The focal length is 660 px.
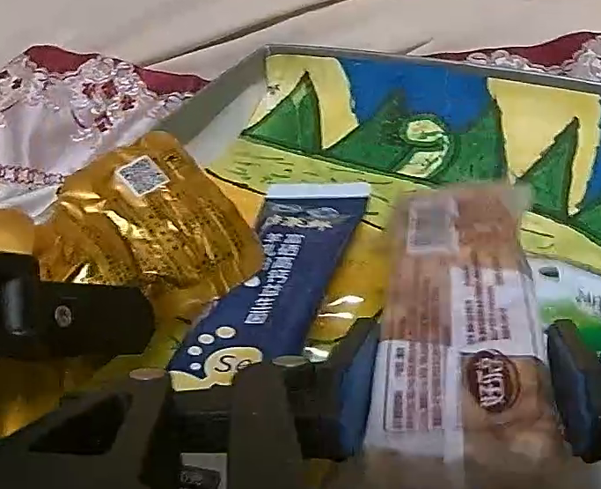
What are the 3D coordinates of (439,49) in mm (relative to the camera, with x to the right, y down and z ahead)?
(73, -105, 338)

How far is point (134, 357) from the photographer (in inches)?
7.39

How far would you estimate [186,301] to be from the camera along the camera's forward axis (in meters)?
0.20

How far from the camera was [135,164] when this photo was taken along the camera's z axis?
21.5 centimetres

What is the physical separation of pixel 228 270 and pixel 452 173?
12.2 centimetres

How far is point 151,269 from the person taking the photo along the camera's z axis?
7.79 inches

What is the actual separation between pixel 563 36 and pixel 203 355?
0.844 ft

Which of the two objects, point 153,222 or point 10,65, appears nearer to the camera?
point 153,222

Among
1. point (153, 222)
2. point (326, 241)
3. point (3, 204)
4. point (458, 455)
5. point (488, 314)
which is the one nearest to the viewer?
point (458, 455)

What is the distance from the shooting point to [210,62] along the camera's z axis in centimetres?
35.0

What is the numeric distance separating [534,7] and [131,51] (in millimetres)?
233

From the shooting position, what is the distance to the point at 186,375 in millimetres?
180

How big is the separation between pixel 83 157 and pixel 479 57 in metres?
0.21

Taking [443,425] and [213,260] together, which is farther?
[213,260]

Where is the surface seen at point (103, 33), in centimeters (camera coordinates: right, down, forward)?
(-12.0, -11.8, 36.1)

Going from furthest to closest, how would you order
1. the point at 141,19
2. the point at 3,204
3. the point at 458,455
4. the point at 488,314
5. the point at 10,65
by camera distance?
the point at 141,19
the point at 10,65
the point at 3,204
the point at 488,314
the point at 458,455

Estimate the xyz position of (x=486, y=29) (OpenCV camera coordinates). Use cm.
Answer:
(10.0, -11.9, 34.0)

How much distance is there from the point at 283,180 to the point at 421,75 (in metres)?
0.09

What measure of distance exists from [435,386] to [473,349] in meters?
0.01

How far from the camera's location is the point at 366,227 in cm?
26.0

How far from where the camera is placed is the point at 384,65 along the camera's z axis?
1.045ft

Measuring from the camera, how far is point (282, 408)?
0.284 feet

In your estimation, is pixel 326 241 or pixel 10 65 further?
pixel 10 65
